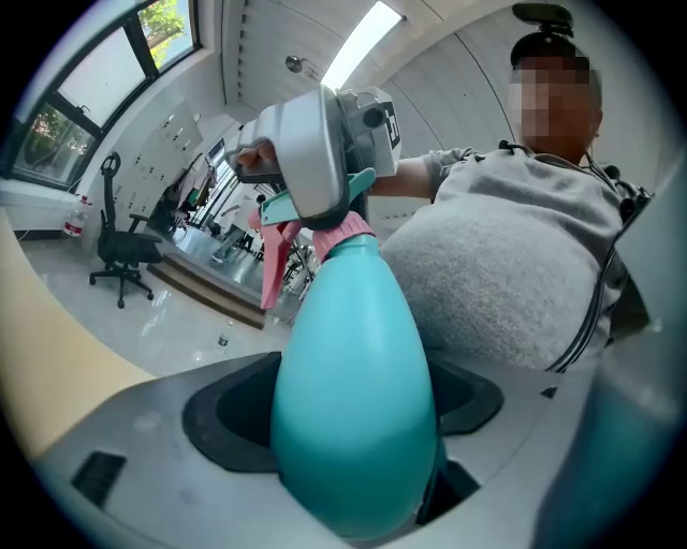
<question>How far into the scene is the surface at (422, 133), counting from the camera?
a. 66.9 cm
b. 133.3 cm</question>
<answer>b</answer>
